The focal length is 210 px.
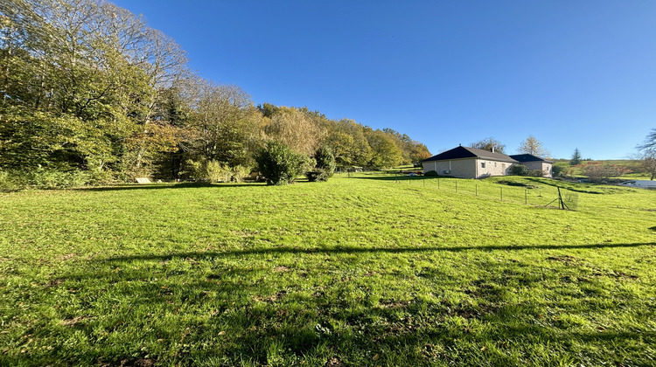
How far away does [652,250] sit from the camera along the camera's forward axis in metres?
6.32

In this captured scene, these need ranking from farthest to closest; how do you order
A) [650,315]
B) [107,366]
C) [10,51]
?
1. [10,51]
2. [650,315]
3. [107,366]

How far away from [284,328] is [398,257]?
11.2 feet

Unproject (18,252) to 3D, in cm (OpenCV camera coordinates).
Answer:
(-690, 153, 468)

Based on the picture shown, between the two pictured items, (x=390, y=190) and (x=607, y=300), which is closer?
(x=607, y=300)

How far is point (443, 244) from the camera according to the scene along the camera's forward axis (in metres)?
6.21

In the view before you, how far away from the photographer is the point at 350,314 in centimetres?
306

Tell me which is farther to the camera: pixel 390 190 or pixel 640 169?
pixel 640 169

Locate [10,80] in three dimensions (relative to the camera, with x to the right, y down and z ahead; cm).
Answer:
(-2016, -653, 1334)

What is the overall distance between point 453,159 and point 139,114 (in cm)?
4139

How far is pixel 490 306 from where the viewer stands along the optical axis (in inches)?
131

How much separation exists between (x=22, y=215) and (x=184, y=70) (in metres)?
20.7

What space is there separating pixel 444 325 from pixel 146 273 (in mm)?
5168

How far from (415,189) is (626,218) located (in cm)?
1130

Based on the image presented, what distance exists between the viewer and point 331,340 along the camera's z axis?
2572 millimetres

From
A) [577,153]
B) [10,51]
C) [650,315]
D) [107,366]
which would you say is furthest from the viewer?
[577,153]

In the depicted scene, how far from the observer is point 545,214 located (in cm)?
1137

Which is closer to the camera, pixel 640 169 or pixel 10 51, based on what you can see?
pixel 10 51

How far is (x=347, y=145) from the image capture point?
4819 centimetres

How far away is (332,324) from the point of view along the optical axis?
285 centimetres

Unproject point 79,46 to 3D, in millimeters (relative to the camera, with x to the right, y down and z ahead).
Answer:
(-18349, -10093, 15469)

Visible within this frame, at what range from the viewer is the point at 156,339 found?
8.09ft

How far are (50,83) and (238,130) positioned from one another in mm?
14552
